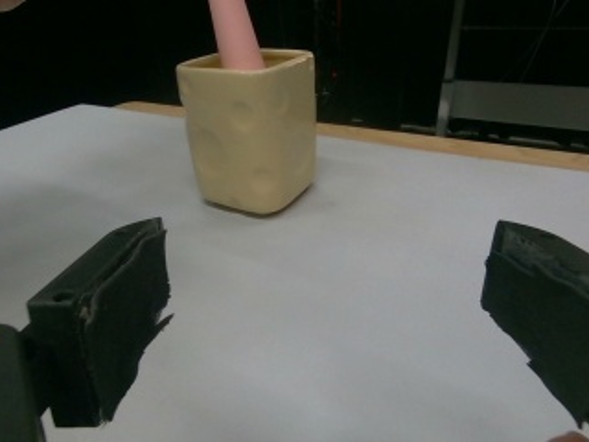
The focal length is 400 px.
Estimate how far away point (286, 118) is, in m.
0.280
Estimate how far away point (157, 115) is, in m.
0.572
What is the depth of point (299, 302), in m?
0.231
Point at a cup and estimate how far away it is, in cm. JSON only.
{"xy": [249, 105], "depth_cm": 26.2}
